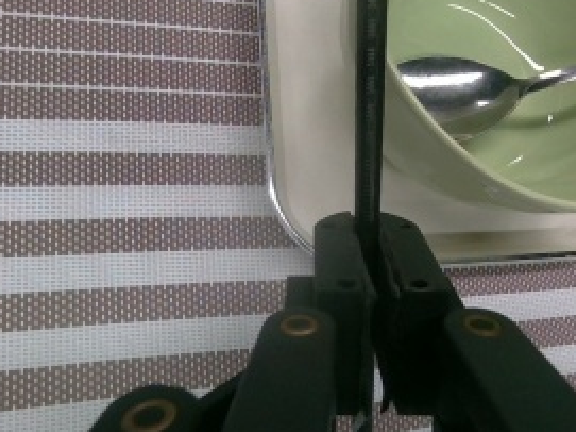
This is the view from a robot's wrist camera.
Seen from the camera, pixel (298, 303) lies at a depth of 84 millimeters.
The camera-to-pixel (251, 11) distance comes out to 181 millimeters.
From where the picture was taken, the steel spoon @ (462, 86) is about 153 millimeters away.
